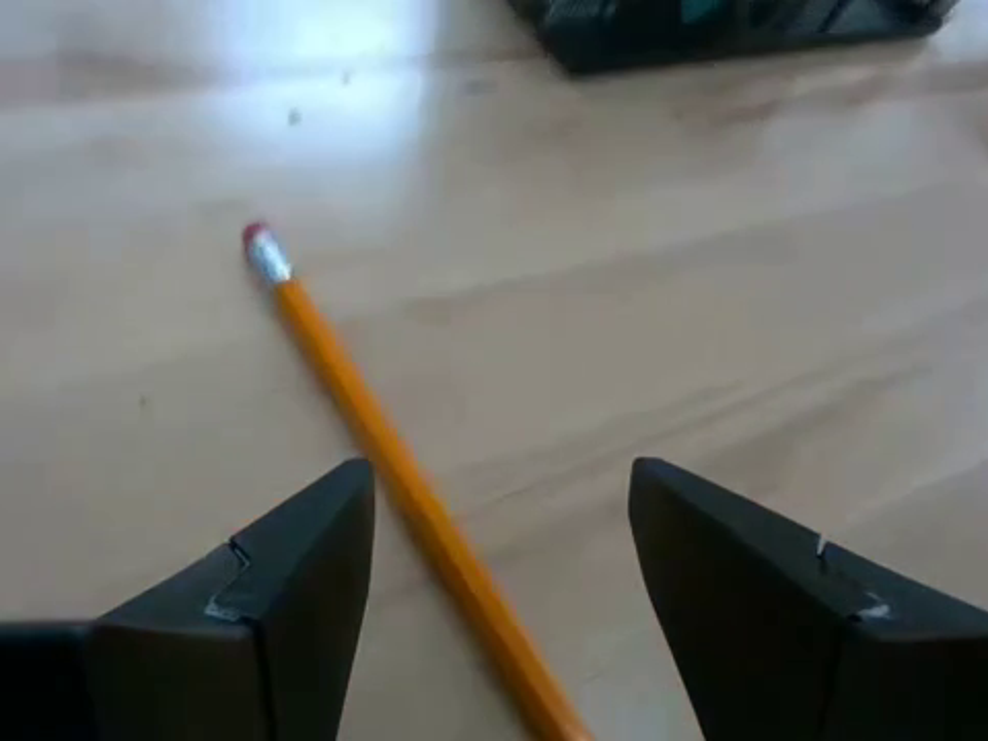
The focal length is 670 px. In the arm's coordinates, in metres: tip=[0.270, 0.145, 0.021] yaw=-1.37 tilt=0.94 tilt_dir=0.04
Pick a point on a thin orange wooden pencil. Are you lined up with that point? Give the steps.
Thin orange wooden pencil: at (387, 474)
Spot straight below the gripper: (469, 558)
Gap right in the picture: about -0.018 m
Gap up in the picture: about 0.018 m
Picture right, in the arm's axes = (cos(yaw), sin(yaw)) = (cos(-1.37), sin(-1.37)) = (0.199, -0.980)
Picture up, in the arm's axes = (-sin(yaw), cos(yaw)) = (0.980, 0.199)
Move = gap right * picture right + gap up * picture up = -0.018 * (0.199, -0.980) + 0.018 * (0.980, 0.199) = (0.014, 0.021) m
Goal = tip + move = (0.270, 0.145) + (0.014, 0.021) = (0.284, 0.166) m
Distance to move = sqrt(0.014^2 + 0.021^2) = 0.025 m
Lined up (within 0.02 m)? 0.025 >= 0.02, so no
